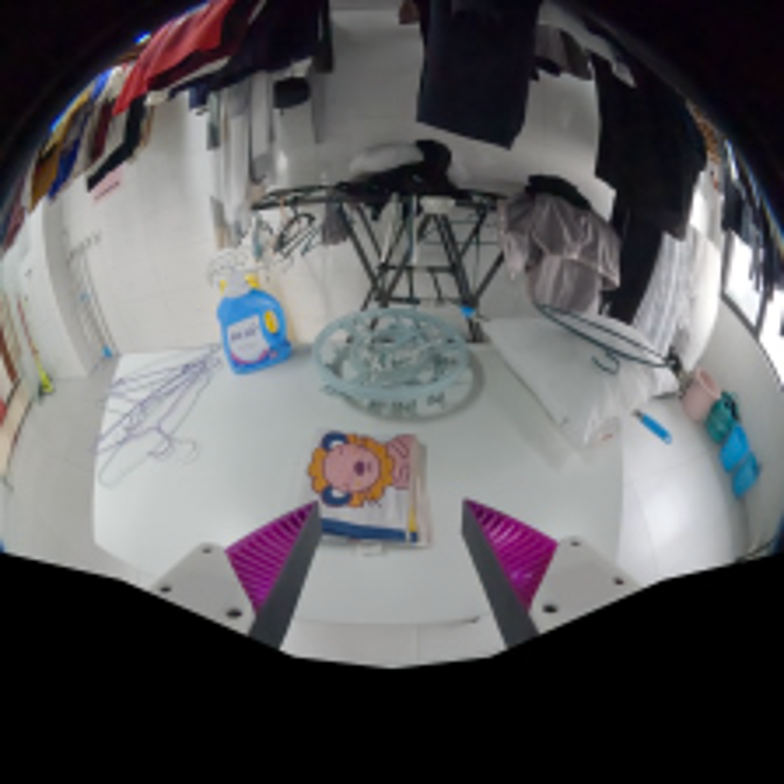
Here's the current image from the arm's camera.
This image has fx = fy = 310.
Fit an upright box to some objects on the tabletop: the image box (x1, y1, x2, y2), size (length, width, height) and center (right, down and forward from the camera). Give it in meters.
1. cartoon lion book: [308, 430, 427, 546], [0.185, 0.178, 0.022], [-0.041, 0.137, 0.448] m

